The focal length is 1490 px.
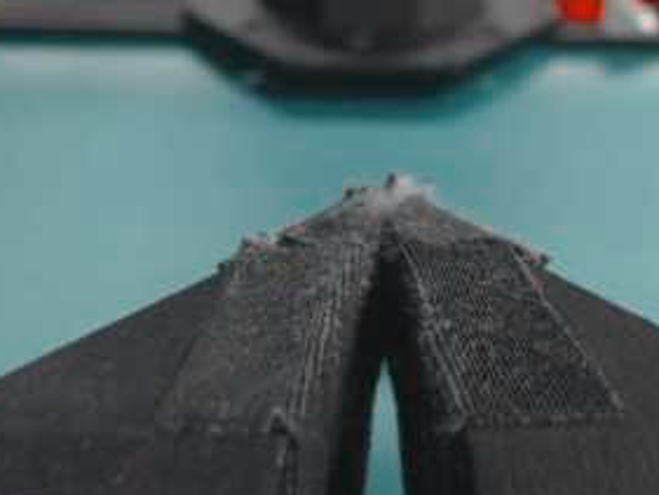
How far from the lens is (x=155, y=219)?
584 mm

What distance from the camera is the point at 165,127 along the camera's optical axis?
0.647 metres

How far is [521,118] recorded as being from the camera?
0.655 meters

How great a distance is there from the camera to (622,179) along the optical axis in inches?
24.07

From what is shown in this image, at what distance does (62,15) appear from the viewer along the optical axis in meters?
0.704

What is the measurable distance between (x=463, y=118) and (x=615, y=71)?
9.1cm

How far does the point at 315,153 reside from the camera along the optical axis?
627 millimetres

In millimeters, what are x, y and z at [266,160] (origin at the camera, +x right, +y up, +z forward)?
(-26, 36, 623)

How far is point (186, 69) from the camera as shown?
0.696 metres

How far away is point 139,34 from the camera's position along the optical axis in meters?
0.713

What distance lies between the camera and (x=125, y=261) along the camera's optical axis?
559 mm

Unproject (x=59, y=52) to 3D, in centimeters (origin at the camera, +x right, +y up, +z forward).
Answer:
(-12.8, 9.3, 70.9)

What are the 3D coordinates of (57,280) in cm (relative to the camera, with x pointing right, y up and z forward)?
(-9.9, -1.2, 54.9)
